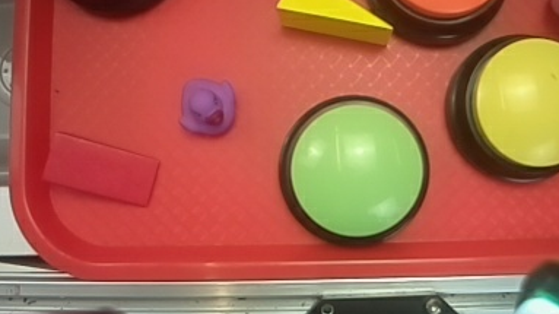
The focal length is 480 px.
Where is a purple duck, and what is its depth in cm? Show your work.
Position in the image: (207, 107)
Edge pixels: (206, 134), (210, 80)
Span in pixels = √((210 − 206)² + (134 − 80)²) = 54 px
Physical span ≈ 3.1 cm
Depth = focal length × physical span / span in pixels = 480 × 3.1 / 54 = 27.6 cm
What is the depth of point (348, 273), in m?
0.271
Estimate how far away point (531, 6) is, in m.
0.283
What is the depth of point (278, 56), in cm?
28.5
